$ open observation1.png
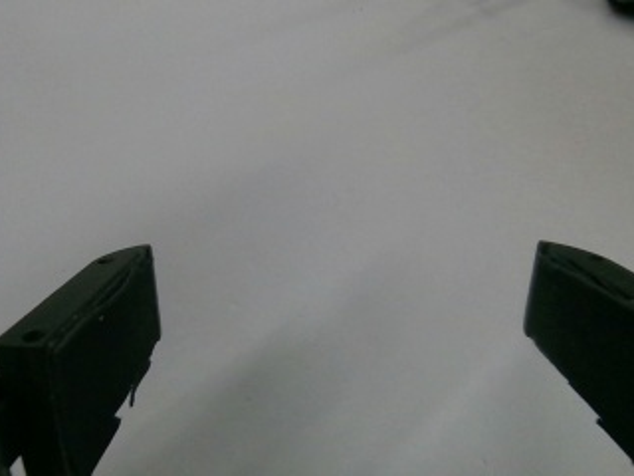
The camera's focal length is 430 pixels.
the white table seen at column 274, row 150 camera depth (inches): 8
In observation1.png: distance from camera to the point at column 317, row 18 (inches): 11
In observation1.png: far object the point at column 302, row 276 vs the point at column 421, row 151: point at column 421, row 151
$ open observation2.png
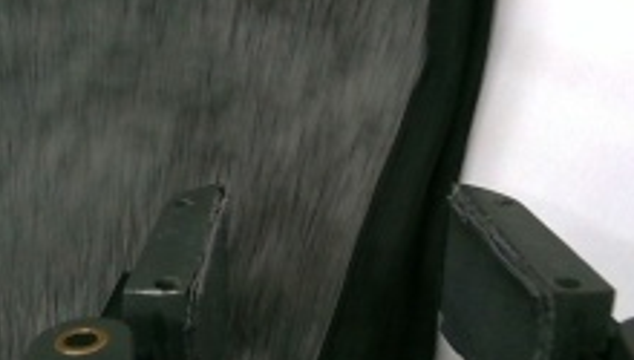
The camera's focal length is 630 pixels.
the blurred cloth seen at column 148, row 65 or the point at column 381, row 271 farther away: blurred cloth seen at column 148, row 65
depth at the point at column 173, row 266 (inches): 3
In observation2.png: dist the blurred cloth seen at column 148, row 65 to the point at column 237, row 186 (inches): 2
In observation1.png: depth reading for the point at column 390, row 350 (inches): 6
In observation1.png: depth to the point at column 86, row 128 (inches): 8
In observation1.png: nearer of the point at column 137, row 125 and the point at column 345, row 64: point at column 137, row 125
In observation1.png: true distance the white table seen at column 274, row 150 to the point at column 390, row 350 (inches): 4
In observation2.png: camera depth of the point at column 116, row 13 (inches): 7
